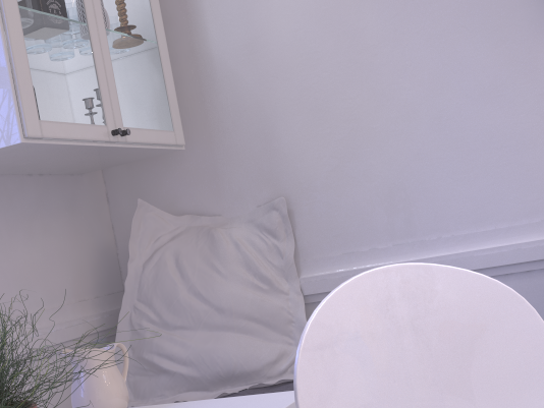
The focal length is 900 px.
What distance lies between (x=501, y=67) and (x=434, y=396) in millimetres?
1432

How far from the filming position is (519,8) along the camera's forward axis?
2.56m

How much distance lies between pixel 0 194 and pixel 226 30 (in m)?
0.89

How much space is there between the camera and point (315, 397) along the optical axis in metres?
1.26

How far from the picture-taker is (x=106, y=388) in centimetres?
175

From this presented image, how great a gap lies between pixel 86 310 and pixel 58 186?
1.32ft

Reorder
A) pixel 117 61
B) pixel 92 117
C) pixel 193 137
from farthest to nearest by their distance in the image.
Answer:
pixel 193 137 → pixel 117 61 → pixel 92 117

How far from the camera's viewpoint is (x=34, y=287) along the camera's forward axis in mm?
2606

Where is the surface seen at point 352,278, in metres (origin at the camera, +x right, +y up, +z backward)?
(0.12, -0.11, -1.36)

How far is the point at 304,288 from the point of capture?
2.79 metres

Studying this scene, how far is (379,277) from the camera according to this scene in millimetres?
1382

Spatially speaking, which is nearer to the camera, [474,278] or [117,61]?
[474,278]

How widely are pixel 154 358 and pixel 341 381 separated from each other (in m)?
1.44

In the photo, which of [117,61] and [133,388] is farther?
[133,388]

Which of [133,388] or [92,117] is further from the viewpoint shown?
[133,388]

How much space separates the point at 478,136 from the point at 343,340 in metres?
1.43

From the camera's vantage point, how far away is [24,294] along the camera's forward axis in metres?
2.56

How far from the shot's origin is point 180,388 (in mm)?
2640

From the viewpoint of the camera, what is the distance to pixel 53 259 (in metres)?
2.72

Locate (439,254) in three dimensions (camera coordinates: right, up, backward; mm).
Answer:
(485, -149, -2647)

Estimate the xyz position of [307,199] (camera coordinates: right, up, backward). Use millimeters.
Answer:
(108, 12, -2805)

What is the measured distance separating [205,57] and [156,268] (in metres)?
0.70

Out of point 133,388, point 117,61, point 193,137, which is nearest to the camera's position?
point 117,61
